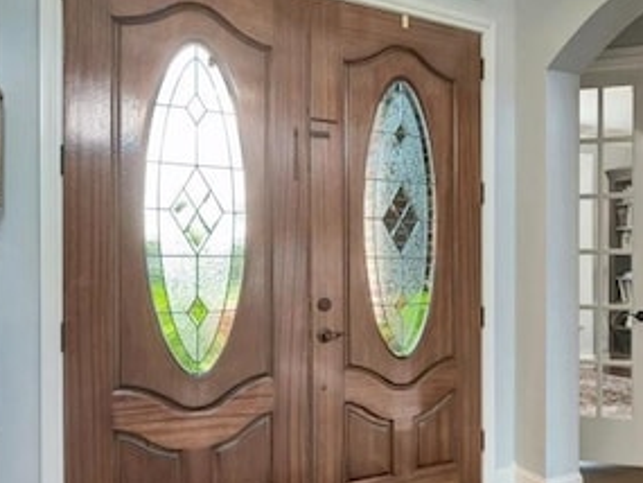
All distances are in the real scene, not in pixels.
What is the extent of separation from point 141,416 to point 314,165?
4.05ft

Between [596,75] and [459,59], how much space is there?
1.12m

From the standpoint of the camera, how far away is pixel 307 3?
287 centimetres

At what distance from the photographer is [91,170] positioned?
2.54m

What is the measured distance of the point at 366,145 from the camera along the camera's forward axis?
9.68ft

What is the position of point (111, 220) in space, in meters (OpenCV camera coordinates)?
(-0.75, -0.07, 2.55)

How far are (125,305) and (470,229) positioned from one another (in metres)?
1.61

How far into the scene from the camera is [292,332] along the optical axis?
109 inches

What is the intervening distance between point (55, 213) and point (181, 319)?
577 mm

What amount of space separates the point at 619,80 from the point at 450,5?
4.19 ft

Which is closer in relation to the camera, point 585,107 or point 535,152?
point 535,152

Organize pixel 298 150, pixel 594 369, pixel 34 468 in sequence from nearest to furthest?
pixel 34 468 < pixel 298 150 < pixel 594 369

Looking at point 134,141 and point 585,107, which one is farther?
point 585,107

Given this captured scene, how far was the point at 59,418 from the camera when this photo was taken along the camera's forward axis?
2414 mm

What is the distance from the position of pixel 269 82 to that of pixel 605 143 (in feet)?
6.95

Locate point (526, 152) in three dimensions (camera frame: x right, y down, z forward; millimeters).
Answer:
(1063, -454, 3142)

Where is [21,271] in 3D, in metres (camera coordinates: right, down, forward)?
(-1.01, 0.12, 2.42)

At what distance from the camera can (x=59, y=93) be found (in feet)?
8.24

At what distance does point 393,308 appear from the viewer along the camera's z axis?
117 inches

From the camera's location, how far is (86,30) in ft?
8.42

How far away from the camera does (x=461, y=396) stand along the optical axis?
10.0ft

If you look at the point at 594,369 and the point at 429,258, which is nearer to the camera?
the point at 429,258

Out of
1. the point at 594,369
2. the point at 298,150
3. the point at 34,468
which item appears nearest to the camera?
the point at 34,468
